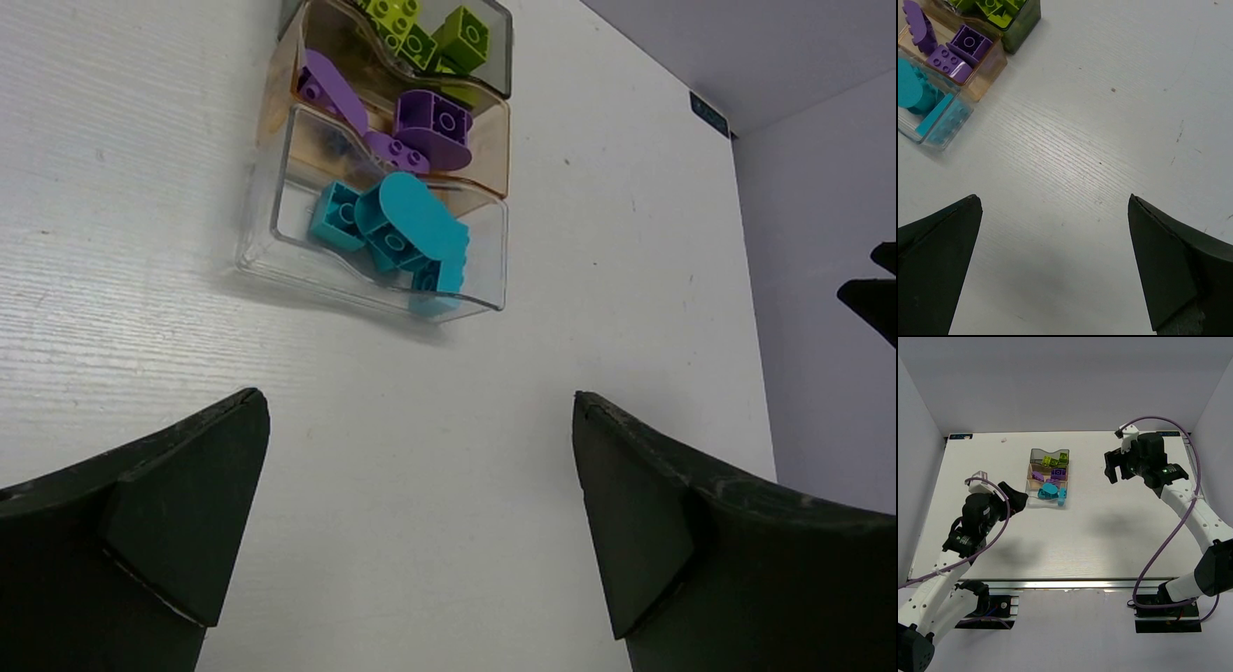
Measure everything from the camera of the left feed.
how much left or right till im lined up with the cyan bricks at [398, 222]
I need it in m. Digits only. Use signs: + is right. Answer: -0.020
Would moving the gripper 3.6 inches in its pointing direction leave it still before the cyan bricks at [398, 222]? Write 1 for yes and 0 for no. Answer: 1
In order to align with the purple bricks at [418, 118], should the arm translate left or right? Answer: left
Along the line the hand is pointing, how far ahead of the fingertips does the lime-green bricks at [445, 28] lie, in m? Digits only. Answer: 0.374
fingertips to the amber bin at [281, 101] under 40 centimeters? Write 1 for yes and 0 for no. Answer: 1
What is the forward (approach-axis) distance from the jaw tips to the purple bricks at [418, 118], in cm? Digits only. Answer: 28.5
